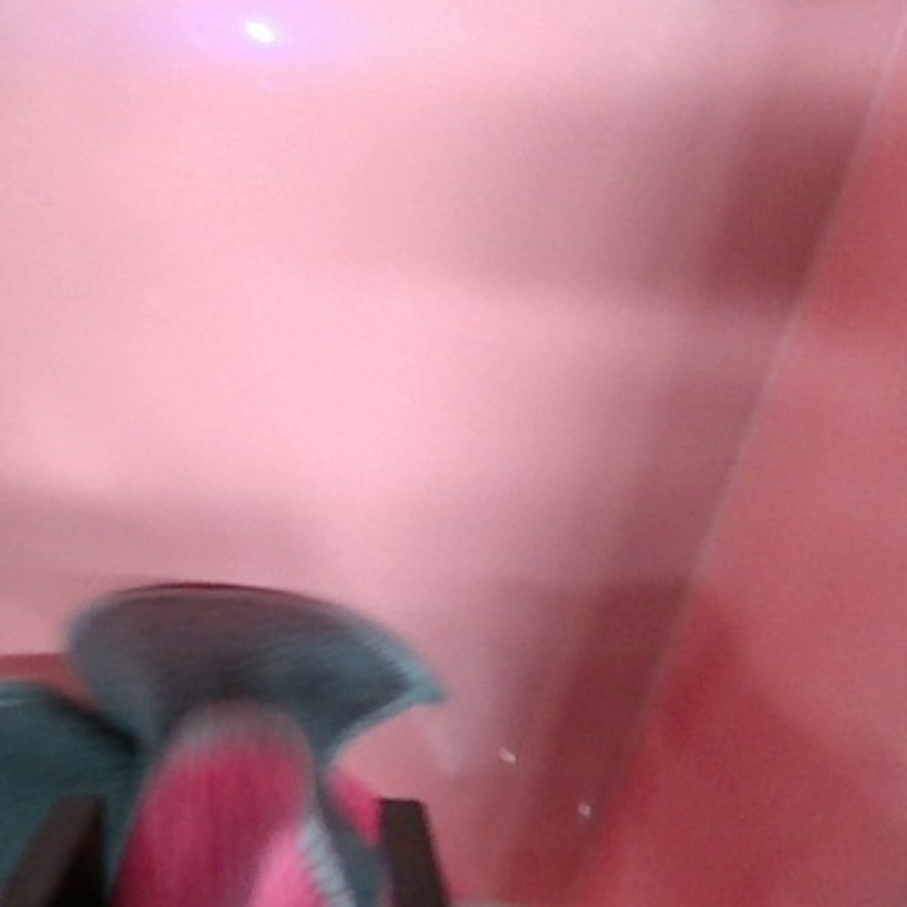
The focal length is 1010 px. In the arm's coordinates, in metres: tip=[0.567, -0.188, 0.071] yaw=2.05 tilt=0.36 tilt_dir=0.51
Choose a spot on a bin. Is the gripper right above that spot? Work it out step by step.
Bin: at (579, 273)
Where the gripper would land: (246, 856)
Offset right in the picture ≈ 0.063 m
Offset up in the picture ≈ 0.078 m
Picture right, in the arm's axes = (cos(yaw), sin(yaw)) = (cos(2.05), sin(2.05)) = (-0.461, 0.887)
Picture up, in the arm's axes = (-sin(yaw), cos(yaw)) = (-0.887, -0.461)
Move = offset right * picture right + offset up * picture up = 0.063 * (-0.461, 0.887) + 0.078 * (-0.887, -0.461) = (-0.098, 0.020) m
New position = tip + move = (0.567, -0.188) + (-0.098, 0.020) = (0.469, -0.168) m
Distance to move = sqrt((-0.098)^2 + 0.020^2) = 0.100 m
Lined up (within 0.02 m)? 0.100 >= 0.02, so no
